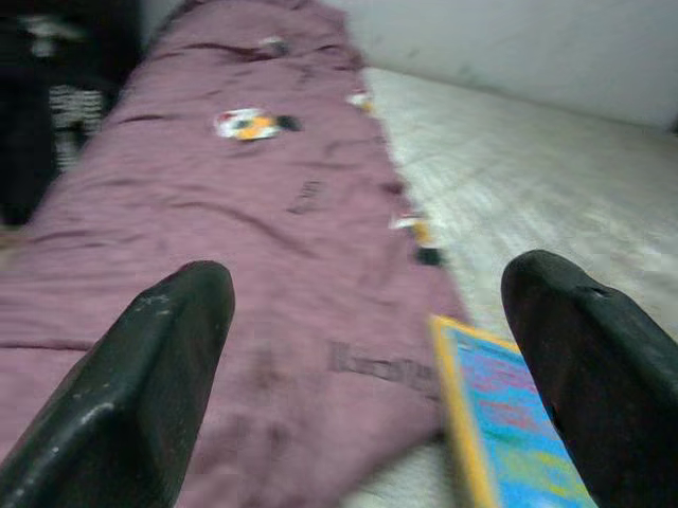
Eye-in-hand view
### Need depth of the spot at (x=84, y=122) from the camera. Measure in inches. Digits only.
36.6

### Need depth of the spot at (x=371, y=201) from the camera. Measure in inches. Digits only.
22.1

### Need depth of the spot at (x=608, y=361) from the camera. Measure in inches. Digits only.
2.6

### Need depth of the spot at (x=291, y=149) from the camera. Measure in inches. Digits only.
25.6

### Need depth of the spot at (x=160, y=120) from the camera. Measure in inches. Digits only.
25.3

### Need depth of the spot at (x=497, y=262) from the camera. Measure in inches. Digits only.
21.9

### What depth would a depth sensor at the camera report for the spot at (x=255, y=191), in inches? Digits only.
20.8

